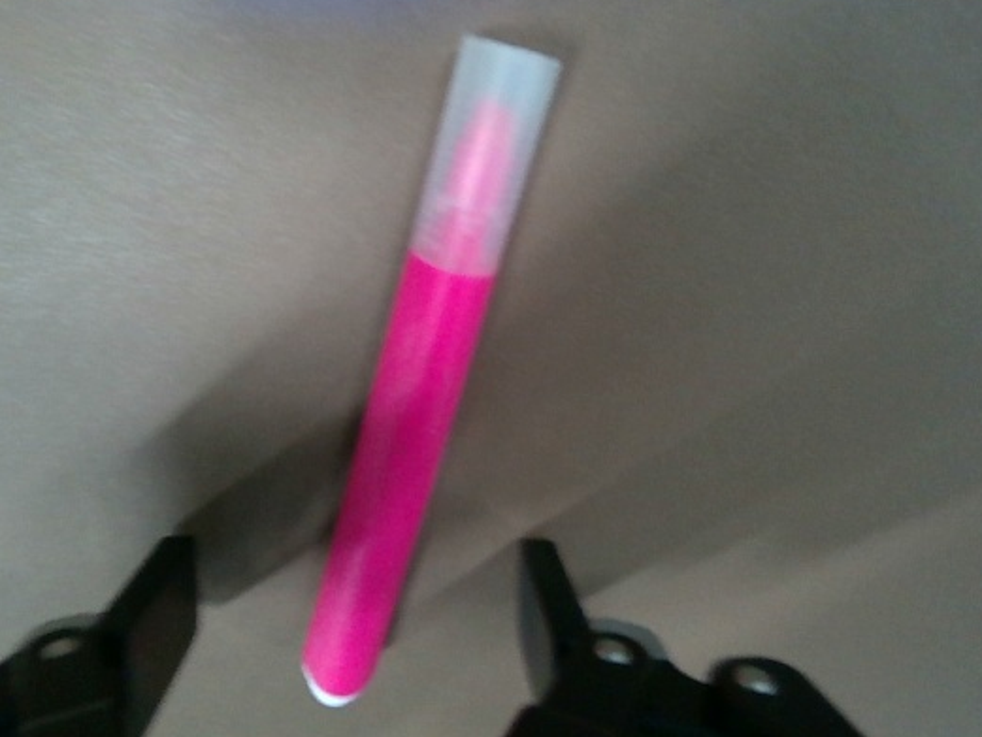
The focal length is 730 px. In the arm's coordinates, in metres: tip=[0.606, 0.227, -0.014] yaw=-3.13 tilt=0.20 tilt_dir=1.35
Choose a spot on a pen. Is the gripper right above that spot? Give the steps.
Pen: at (415, 415)
Going straight down, the gripper lands at: (363, 571)
Gap right in the image ≈ 0.013 m
Gap up in the image ≈ 0.047 m
Image right, in the arm's axes = (cos(yaw), sin(yaw)) = (cos(-3.13), sin(-3.13)) = (-1.000, -0.012)
Image up, in the arm's axes = (-sin(yaw), cos(yaw)) = (0.012, -1.000)
Move = gap right × image right + gap up × image up = 0.013 × (-1.000, -0.012) + 0.047 × (0.012, -1.000) = (-0.012, -0.047) m
Target = tip + move = (0.606, 0.227) + (-0.012, -0.047) = (0.594, 0.180) m
Distance to move = √((-0.012)² + (-0.047)²) = 0.049 m
Lined up (within 0.02 m)? 0.049 ≥ 0.02, so no
